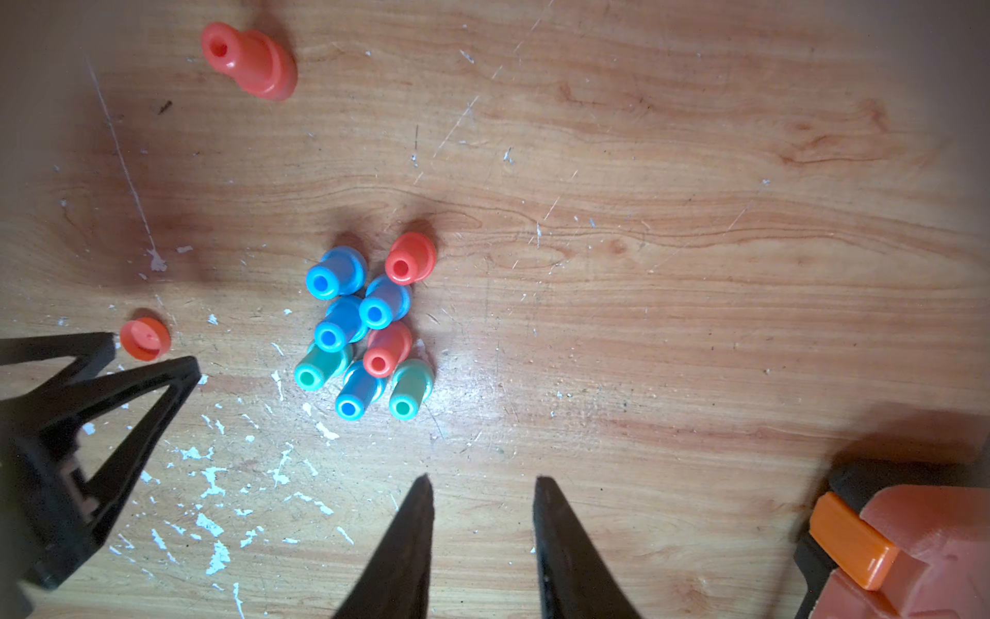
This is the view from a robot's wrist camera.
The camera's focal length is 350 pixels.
How far forward must the end effector still travel before its fingertips come level with the single red stamp? [inches] Roughly is fine. -> 5 in
Exercise: find the lateral displacement from the fingertips to the single red stamp. [inches] Roughly is fine. -> 4 in left
by how far is the single red stamp above or below the gripper axis in the wrist cam image
[inches] Roughly is fine. -> 4 in up
